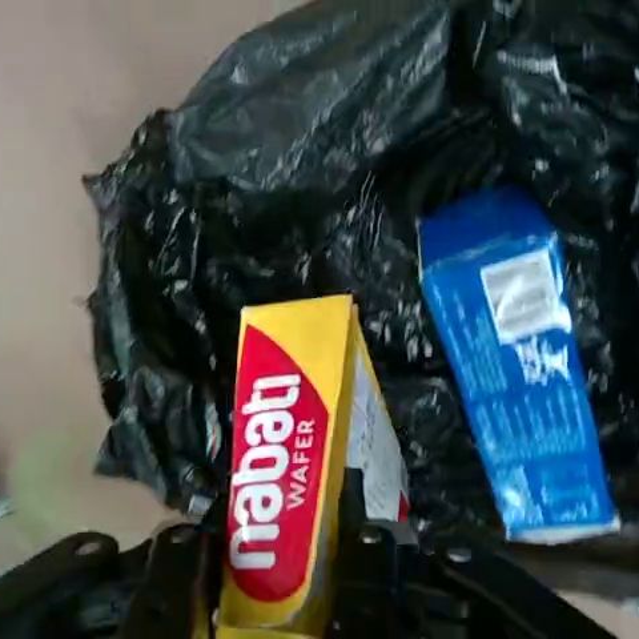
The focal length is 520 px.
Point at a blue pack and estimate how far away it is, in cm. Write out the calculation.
Pixel: (495, 292)
Opposite edges: (457, 380), (578, 355)
Apparent size = sqrt((578 - 457)^2 + (380 - 355)^2) = 124 px
True size ≈ 5.0 cm
Depth = focal length * true size / apparent size = 520 * 5.0 / 124 = 21.0 cm
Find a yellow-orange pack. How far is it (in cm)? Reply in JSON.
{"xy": [312, 420], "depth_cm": 11.7}
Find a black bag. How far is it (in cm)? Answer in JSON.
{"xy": [350, 116], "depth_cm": 18.8}
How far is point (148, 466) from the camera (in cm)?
31.3
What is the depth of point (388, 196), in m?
0.25
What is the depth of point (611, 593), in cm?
27.0
